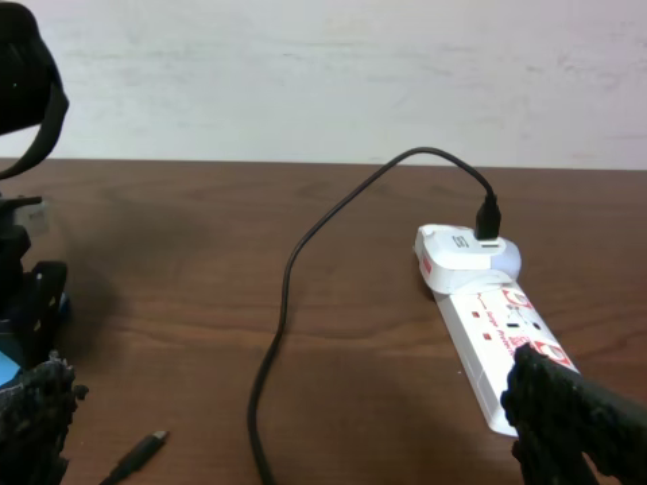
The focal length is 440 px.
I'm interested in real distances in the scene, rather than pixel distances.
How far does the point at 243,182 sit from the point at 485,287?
0.326 metres

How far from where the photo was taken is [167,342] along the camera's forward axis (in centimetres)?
31.4

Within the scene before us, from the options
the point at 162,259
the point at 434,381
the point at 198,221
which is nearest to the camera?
the point at 434,381

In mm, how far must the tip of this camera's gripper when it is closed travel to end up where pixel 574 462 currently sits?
57

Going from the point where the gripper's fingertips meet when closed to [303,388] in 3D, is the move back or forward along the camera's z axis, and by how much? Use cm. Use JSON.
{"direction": "forward", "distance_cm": 19.6}

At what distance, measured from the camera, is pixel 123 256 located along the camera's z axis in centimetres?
40.0

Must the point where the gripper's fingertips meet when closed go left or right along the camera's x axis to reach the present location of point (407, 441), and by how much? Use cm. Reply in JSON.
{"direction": "right", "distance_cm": 5.9}

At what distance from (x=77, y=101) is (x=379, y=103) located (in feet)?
1.291

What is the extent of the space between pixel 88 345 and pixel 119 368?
1.41 inches

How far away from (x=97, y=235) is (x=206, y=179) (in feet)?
0.533

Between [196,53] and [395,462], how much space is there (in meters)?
0.486

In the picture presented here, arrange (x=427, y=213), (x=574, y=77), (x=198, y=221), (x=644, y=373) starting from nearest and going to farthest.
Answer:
1. (x=644, y=373)
2. (x=198, y=221)
3. (x=427, y=213)
4. (x=574, y=77)

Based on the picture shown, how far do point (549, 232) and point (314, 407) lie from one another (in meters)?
0.333

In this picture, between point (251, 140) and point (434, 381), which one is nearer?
point (434, 381)

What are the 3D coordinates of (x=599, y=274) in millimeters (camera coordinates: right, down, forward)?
(247, 29, 421)

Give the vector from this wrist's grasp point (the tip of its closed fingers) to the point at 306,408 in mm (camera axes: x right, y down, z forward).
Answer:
(-1, 71, 183)

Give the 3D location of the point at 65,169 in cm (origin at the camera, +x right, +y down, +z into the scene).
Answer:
(-35.3, -10.1, 56.2)

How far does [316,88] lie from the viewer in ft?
1.796

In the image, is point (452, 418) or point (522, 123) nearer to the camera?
point (452, 418)

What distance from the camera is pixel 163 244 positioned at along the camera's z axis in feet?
1.383

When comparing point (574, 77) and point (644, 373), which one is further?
point (574, 77)

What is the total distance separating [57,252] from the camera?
1.311 ft

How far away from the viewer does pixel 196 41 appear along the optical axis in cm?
51.1

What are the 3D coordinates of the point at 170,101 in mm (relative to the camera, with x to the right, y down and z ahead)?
(-199, -183, 548)

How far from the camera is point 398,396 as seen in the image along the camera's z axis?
29.0cm

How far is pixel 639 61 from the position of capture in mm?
551

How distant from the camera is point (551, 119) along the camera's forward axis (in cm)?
58.3
